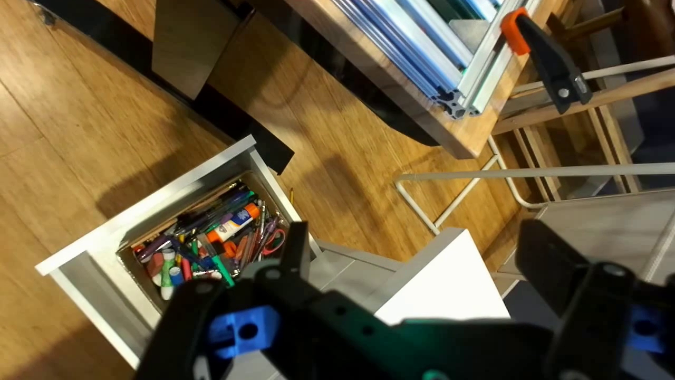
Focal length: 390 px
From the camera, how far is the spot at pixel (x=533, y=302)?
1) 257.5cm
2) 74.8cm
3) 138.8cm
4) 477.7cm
3)
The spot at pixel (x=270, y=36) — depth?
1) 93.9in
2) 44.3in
2)
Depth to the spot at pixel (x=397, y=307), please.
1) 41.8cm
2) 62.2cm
1)
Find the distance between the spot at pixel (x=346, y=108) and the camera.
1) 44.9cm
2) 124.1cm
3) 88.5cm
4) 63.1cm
2)
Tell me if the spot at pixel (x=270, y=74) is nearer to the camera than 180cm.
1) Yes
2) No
1)
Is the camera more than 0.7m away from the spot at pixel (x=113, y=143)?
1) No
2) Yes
2)
